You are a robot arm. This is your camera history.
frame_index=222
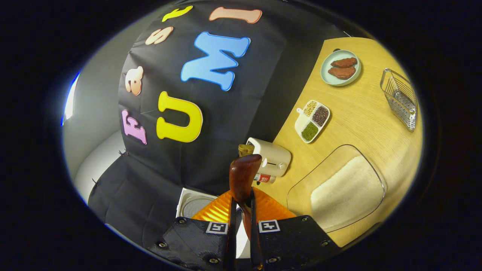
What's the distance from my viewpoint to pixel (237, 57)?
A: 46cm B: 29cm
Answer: A
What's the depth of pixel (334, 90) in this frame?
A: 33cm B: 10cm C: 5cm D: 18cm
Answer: A
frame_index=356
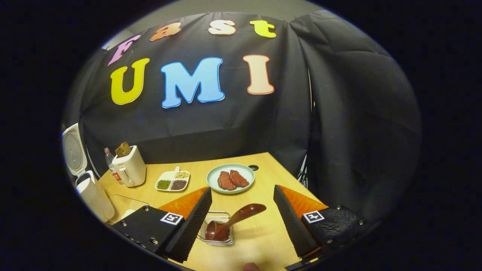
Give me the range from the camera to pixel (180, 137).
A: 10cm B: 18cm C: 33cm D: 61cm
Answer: D
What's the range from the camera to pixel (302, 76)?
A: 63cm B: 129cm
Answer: A
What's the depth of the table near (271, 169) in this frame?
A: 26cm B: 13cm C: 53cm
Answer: C
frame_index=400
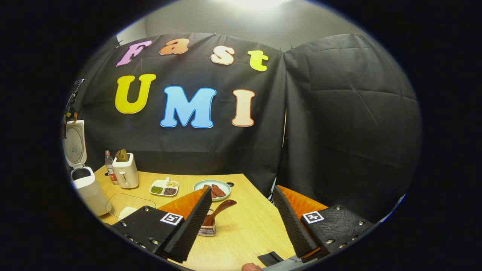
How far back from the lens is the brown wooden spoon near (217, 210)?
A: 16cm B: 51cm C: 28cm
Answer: C
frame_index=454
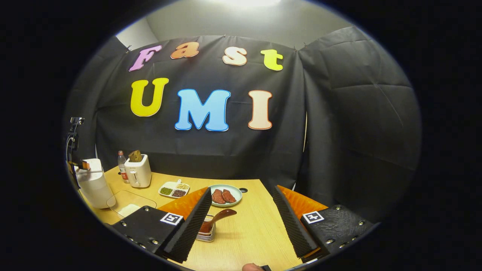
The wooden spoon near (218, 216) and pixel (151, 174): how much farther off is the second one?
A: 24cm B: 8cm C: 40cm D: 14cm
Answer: C
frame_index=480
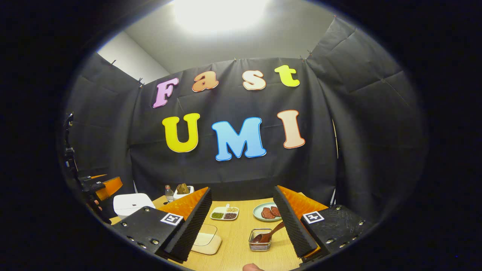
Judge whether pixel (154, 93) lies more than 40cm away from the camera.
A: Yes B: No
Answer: A
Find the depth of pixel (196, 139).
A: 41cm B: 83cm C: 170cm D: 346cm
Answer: B
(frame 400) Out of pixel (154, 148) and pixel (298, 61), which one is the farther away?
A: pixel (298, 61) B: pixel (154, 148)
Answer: A
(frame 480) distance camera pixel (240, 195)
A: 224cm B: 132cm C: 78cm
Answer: C
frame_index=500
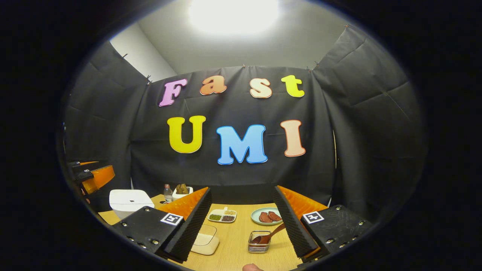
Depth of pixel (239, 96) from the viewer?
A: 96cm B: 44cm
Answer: A
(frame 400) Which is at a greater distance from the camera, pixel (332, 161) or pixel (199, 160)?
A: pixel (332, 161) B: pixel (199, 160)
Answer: B
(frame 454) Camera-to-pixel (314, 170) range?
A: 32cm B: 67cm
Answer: B
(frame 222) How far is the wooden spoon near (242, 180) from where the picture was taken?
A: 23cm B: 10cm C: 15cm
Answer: B
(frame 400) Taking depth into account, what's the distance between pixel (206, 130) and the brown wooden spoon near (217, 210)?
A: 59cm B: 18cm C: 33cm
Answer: A
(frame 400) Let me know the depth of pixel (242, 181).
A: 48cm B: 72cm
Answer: B
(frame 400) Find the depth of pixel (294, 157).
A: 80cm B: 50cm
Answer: A
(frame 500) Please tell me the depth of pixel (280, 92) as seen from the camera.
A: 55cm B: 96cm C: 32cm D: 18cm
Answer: B
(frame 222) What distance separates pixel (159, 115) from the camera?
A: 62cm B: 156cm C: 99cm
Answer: A
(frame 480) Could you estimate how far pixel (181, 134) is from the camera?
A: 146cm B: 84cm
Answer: B
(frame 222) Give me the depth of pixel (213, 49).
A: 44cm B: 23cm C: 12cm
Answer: A
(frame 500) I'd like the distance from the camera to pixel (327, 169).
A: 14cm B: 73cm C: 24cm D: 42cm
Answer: B
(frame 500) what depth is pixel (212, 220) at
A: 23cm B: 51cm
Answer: B
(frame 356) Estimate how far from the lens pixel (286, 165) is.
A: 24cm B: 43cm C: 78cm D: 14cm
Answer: C
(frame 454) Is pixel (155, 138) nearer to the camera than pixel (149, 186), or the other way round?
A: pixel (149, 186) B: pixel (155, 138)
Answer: A
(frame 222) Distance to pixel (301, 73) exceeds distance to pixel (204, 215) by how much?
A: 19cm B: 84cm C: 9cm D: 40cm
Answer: D
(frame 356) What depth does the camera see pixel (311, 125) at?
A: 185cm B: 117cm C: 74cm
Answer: C
